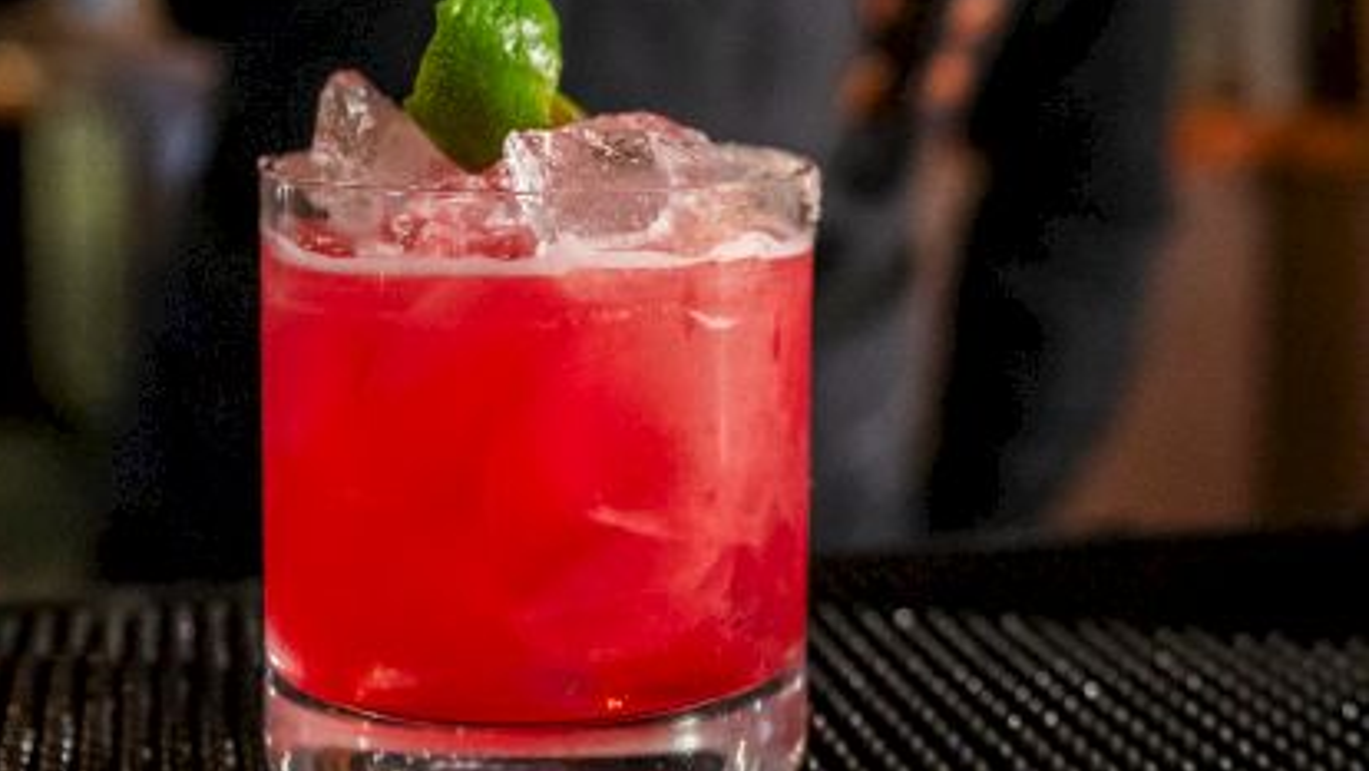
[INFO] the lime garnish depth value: 468 mm
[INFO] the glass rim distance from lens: 472 mm
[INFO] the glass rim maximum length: 88 mm
